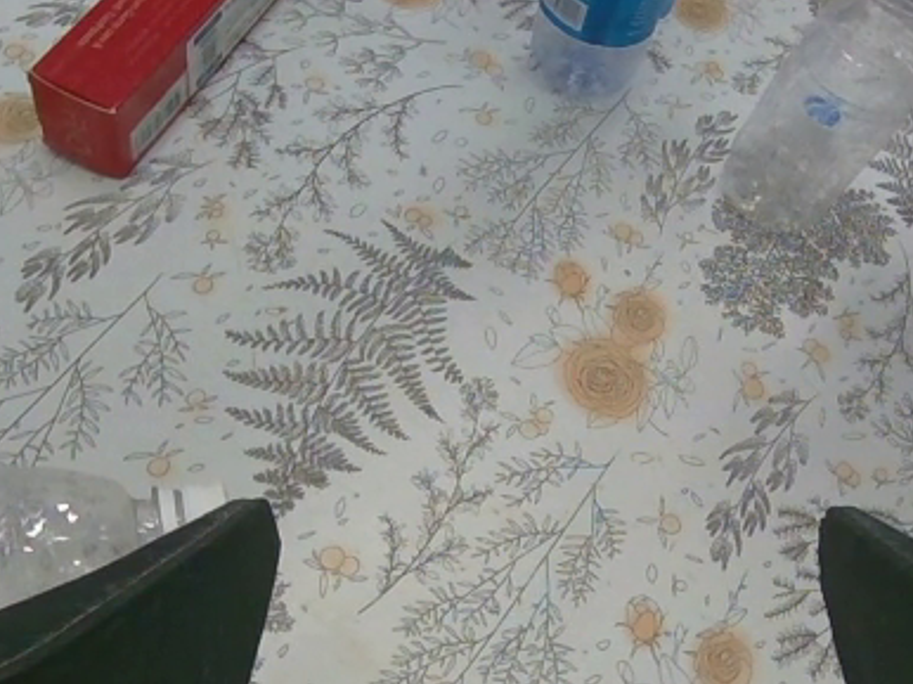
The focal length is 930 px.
Pushing the red box at (138, 55) from its right side in the image, would it travel toward the edge or the middle of the photo?
The edge
Which half of the photo, right or left, would you crop off to get rid of the red box at (138, 55)?
Left
